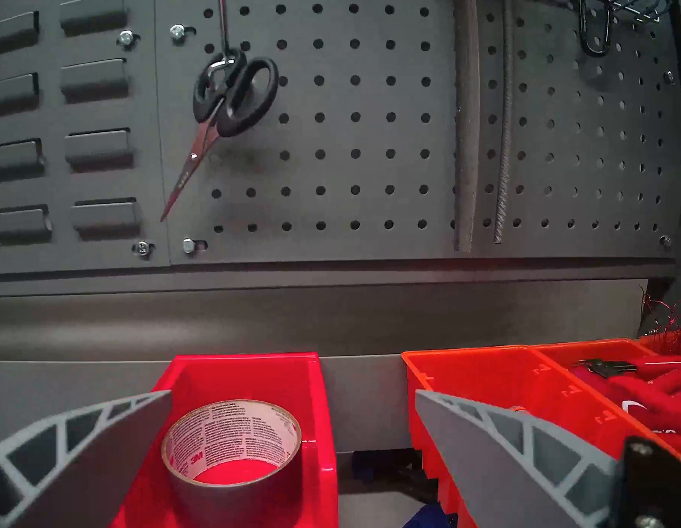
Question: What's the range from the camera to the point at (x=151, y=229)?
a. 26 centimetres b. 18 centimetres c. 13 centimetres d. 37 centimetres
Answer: a

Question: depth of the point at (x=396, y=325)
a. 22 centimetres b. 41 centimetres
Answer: b

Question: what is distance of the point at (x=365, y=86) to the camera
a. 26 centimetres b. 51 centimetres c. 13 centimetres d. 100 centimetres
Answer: a

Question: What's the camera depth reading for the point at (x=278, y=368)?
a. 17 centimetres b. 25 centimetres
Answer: b

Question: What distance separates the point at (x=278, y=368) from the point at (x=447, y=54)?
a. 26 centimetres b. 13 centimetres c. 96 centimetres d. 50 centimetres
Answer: a

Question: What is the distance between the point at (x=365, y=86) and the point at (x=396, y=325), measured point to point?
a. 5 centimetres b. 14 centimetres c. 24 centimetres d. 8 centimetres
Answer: c

